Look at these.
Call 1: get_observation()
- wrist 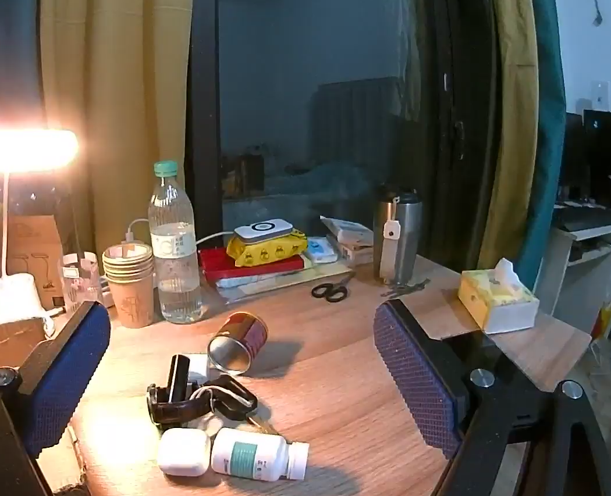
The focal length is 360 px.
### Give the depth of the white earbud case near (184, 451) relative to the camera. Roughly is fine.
26 cm.

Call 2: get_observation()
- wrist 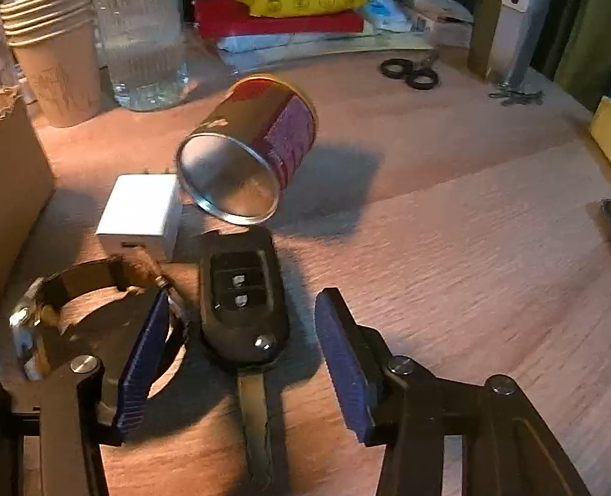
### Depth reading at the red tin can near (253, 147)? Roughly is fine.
14 cm.

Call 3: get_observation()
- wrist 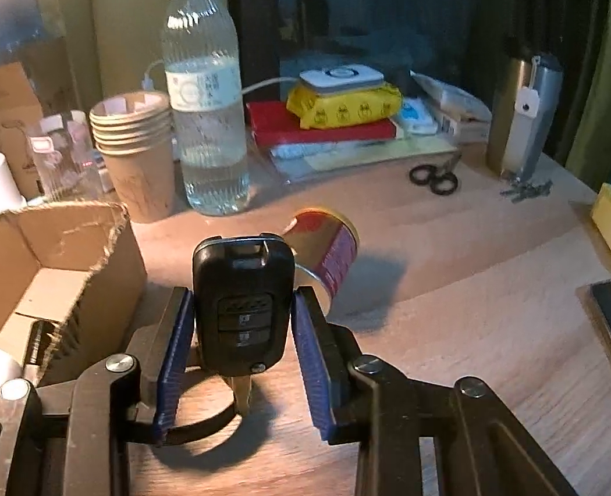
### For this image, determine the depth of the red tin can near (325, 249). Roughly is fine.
23 cm.

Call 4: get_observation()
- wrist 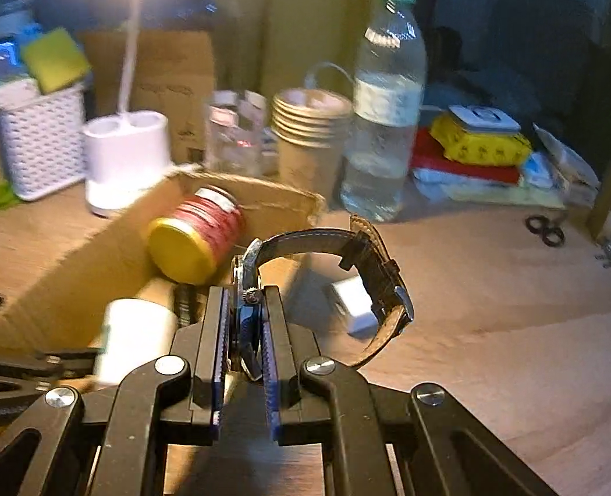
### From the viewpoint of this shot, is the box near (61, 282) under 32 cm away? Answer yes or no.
Yes.

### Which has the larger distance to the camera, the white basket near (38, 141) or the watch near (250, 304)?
The white basket.

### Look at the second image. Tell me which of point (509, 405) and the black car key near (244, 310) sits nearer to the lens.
Point (509, 405).

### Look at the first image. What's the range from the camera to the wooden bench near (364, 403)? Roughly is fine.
36 cm.

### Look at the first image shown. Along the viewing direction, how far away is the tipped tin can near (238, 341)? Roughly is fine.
39 cm.

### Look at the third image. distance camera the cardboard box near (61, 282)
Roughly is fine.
24 cm.

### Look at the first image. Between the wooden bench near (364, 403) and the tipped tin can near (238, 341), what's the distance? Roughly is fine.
16 cm.

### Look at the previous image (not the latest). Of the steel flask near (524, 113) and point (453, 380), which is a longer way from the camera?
The steel flask near (524, 113).

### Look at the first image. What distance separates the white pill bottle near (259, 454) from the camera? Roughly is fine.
25 cm.

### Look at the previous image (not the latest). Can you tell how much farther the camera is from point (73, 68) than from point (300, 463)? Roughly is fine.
17 cm.

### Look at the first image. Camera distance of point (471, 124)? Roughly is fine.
107 cm.

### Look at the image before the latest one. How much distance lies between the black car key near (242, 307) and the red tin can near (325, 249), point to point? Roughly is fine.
12 cm.

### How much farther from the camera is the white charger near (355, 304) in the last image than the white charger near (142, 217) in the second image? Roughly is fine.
10 cm.

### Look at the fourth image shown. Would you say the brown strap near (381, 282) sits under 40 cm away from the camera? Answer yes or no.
Yes.

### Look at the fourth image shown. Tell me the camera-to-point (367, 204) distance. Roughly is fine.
36 cm.

